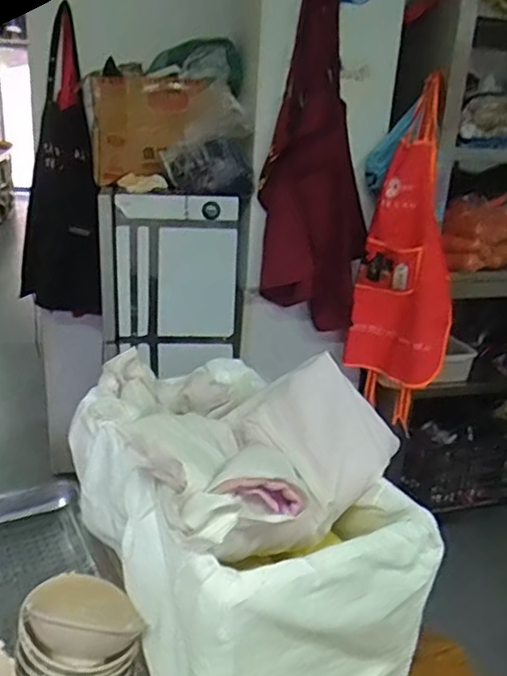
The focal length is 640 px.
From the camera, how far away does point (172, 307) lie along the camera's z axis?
79.51 inches

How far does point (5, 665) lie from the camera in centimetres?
73.6

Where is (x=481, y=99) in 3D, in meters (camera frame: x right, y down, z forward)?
(0.640, -0.670, 1.843)

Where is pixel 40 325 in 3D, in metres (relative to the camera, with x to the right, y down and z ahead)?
(-0.820, -0.050, 2.431)

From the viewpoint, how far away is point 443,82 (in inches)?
69.39

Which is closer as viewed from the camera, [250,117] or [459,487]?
[250,117]

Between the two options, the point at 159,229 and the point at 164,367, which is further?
the point at 164,367

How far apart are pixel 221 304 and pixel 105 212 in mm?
462

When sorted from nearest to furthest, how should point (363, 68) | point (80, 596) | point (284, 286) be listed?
point (80, 596)
point (363, 68)
point (284, 286)

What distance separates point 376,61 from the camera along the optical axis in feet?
5.992

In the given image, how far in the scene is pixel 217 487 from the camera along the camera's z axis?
703mm

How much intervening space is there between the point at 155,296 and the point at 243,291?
0.283m

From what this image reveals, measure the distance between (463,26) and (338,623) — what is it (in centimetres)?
150.5

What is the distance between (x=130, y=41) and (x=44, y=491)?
1.493 metres

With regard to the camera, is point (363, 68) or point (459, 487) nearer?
point (363, 68)

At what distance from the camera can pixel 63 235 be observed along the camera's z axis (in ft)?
7.407

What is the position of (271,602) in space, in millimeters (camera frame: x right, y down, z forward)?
(19, 286, 685)

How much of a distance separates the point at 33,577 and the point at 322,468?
0.544 meters

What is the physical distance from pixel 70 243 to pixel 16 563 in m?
1.415

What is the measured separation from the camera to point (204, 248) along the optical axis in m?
1.952

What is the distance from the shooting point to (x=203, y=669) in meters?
0.686

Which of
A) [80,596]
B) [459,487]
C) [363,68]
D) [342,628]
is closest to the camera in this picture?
[342,628]

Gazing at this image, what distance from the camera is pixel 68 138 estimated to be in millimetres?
2170
